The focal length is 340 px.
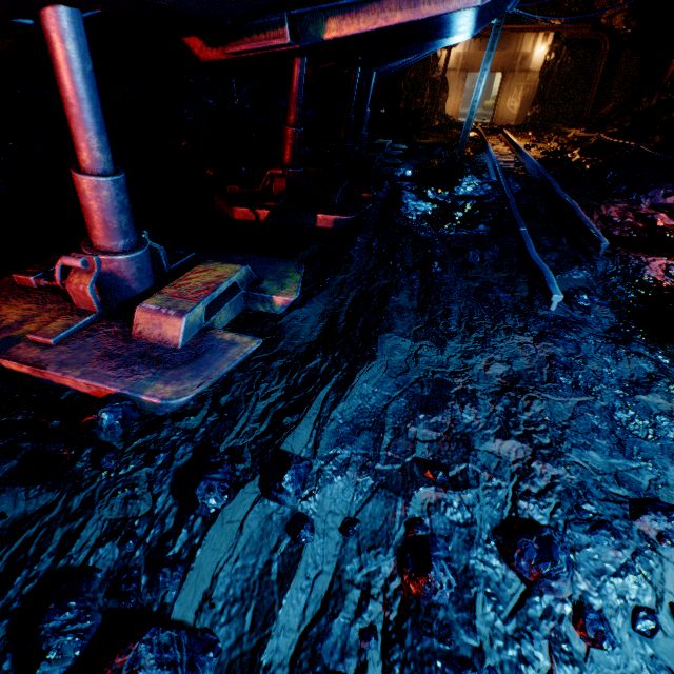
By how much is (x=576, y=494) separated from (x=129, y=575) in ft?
5.85

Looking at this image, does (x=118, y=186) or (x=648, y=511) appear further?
(x=118, y=186)

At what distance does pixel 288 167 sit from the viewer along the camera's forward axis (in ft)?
14.5

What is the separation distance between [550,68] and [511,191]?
16421 millimetres

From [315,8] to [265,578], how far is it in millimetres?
4009

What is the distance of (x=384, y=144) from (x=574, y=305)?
6714 mm

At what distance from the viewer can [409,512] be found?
4.57ft

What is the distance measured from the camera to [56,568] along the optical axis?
45.9 inches

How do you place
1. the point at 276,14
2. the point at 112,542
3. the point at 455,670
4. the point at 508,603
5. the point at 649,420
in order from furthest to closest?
the point at 276,14, the point at 649,420, the point at 112,542, the point at 508,603, the point at 455,670

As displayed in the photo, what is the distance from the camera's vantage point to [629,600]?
1177 mm

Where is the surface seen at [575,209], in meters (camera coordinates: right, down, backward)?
(3.32, -1.78, -4.68)

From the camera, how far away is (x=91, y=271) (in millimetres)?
2107

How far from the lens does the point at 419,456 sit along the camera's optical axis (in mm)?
1604

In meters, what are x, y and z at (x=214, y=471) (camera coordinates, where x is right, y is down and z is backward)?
(-0.50, 0.55, -1.39)

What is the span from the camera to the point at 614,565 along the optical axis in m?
1.25

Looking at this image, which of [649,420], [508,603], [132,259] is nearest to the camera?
[508,603]

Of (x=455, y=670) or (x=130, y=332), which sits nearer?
(x=455, y=670)

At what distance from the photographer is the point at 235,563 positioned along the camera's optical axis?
1.22 meters

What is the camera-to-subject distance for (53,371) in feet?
5.80

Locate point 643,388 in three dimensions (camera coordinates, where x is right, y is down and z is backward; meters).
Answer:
(1.88, 0.31, -2.06)

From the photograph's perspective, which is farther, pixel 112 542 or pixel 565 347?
pixel 565 347

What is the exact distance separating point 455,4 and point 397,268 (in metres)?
2.07

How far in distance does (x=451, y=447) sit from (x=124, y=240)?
2.30 meters
